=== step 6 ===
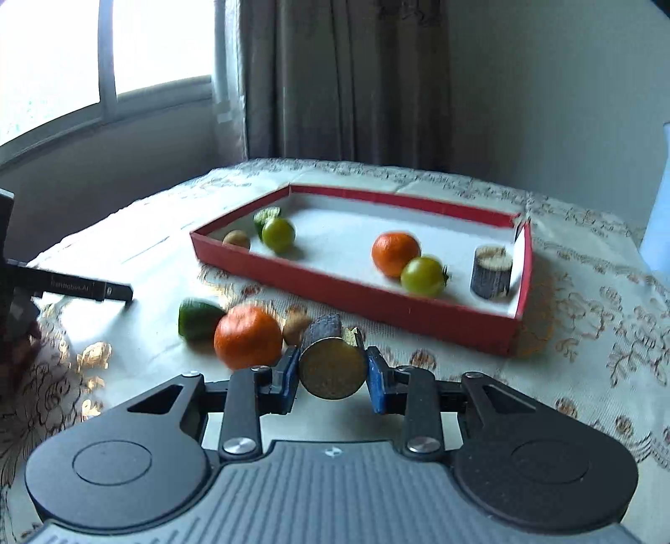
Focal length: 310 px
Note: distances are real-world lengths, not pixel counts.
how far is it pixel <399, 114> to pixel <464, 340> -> 111.9 centimetres
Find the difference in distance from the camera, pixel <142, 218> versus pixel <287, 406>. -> 38.0 centimetres
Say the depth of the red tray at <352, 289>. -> 21.8 centimetres
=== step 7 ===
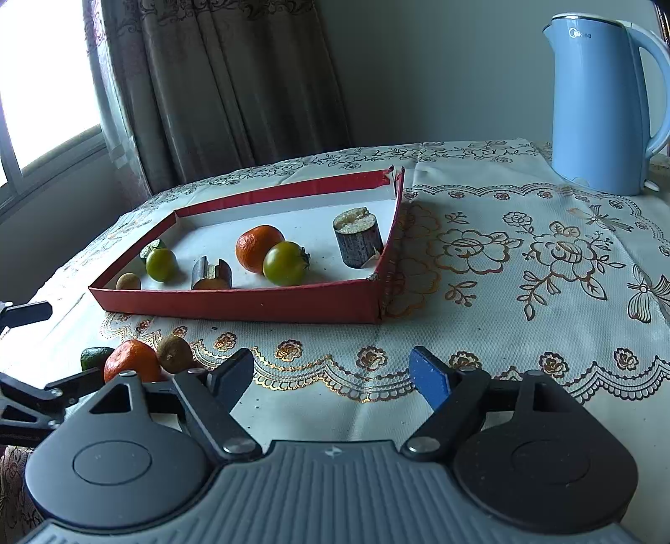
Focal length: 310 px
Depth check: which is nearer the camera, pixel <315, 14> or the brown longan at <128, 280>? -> the brown longan at <128, 280>
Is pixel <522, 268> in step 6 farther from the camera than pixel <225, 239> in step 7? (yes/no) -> no
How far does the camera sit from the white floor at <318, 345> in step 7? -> 18.9 centimetres
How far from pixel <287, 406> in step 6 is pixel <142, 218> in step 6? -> 51.9 centimetres
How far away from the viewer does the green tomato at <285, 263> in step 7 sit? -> 22.8 centimetres
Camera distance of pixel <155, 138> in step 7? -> 72.2 centimetres
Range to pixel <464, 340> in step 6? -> 19.5 centimetres
